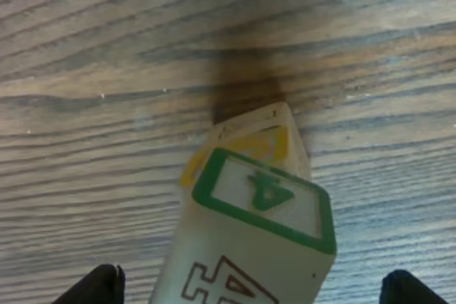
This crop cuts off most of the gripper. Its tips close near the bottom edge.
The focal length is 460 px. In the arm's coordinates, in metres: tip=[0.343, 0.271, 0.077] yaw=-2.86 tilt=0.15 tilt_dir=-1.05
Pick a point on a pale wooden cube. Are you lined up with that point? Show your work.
Pale wooden cube: pixel (252, 251)
Where the gripper would land: (265, 292)
Error right in the picture ~ -0.002 m
Error up in the picture ~ 0.015 m
Picture right, in the arm's axes = (cos(yaw), sin(yaw)) = (cos(-2.86), sin(-2.86)) = (-0.961, -0.278)
Picture up, in the arm's axes = (-sin(yaw), cos(yaw)) = (0.278, -0.961)
Move = error right * picture right + error up * picture up = -0.002 * (-0.961, -0.278) + 0.015 * (0.278, -0.961) = (0.006, -0.014) m
New position = tip + move = (0.343, 0.271) + (0.006, -0.014) = (0.349, 0.257) m
Distance to move = sqrt(0.006**2 + (-0.014)**2) = 0.015 m
Lined up (within 0.02 m)? 0.015 < 0.02, so yes
